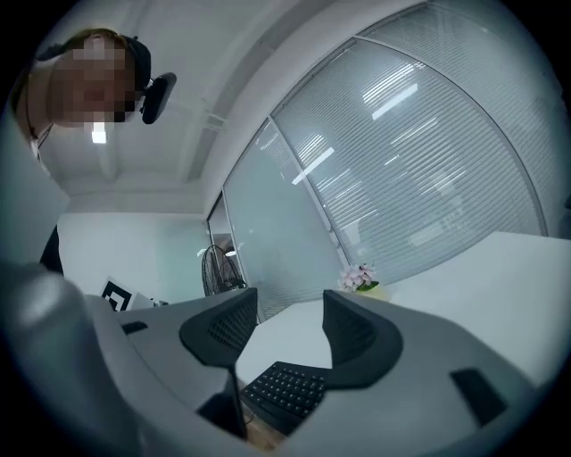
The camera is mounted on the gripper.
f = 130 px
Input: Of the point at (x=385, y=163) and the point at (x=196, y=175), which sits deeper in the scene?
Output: The point at (x=196, y=175)
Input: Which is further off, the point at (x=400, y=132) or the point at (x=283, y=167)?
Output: The point at (x=283, y=167)
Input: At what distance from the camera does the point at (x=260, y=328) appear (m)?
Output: Roughly 0.577 m
